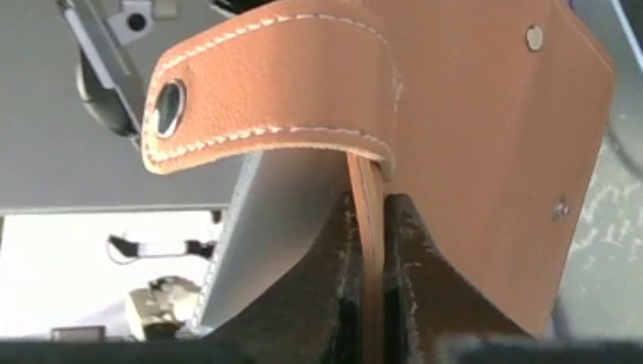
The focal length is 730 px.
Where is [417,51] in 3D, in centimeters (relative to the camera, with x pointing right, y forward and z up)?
(2.0, 14.8, 2.7)

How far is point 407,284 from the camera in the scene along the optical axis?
93mm

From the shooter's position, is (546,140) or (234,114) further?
(546,140)

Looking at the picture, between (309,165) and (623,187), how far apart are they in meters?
0.41

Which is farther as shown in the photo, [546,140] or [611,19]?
[611,19]

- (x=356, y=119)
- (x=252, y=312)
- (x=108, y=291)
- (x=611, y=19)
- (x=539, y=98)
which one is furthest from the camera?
(x=108, y=291)

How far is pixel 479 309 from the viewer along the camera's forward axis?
0.278 feet

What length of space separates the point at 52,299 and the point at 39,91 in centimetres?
123.2

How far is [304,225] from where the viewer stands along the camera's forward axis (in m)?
0.14

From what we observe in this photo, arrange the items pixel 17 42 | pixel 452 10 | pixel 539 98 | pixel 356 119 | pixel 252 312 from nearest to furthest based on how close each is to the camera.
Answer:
pixel 252 312 → pixel 356 119 → pixel 452 10 → pixel 539 98 → pixel 17 42

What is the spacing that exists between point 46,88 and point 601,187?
2.19 meters

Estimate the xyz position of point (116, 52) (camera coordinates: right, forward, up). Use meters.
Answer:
(-0.218, 0.785, 0.139)

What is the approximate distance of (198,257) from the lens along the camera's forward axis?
3.38 metres

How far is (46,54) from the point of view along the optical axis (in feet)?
7.99

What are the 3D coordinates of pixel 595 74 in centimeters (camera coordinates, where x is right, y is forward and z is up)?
(8.1, 20.6, 3.1)

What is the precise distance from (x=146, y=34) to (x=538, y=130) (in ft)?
2.52

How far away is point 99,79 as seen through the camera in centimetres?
69.4

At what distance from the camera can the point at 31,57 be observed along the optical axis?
241.4cm

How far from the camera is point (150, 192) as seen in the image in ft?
7.70

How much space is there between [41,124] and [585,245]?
2104mm

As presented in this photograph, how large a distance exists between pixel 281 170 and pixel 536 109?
0.08 m

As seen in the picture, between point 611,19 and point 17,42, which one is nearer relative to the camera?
point 611,19

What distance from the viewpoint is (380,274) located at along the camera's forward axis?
9.7 centimetres
